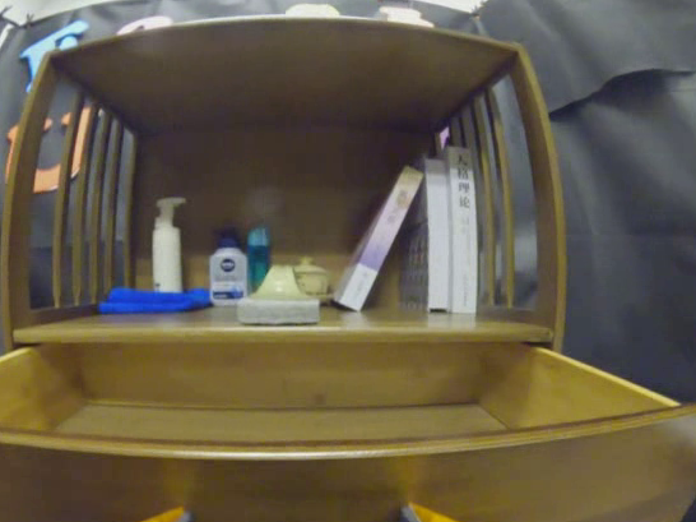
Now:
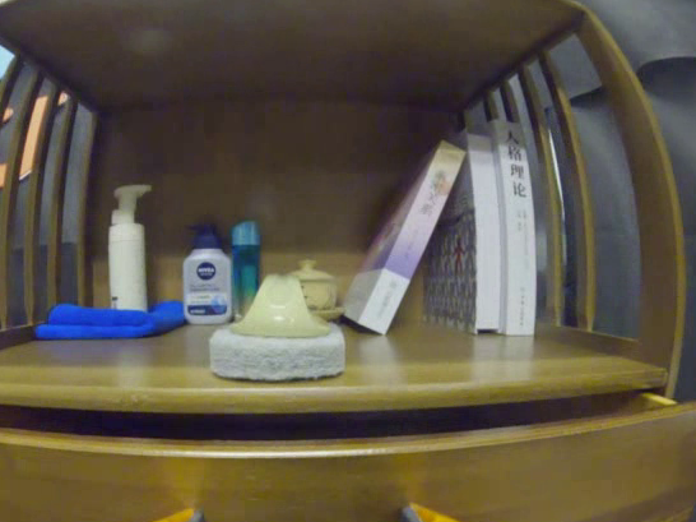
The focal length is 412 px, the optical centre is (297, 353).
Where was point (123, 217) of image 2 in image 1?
[163, 223]
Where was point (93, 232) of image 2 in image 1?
[137, 234]
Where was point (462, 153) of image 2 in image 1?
[420, 176]
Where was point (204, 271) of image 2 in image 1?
[226, 265]
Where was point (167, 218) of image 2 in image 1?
[196, 223]
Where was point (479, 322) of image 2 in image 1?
[431, 303]
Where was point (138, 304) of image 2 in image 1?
[176, 289]
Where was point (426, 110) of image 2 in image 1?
[404, 133]
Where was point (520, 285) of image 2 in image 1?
[464, 275]
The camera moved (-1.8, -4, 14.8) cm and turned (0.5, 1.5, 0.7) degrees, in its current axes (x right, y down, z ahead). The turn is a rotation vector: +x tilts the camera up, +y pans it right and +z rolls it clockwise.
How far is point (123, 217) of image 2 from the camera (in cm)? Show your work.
Match in image 1: (163, 223)
Lens distortion: too large to triangulate
Depth ≈ 43.1 cm
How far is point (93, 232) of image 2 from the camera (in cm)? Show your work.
Match in image 1: (137, 234)
Lens distortion: too large to triangulate
Depth ≈ 50.0 cm
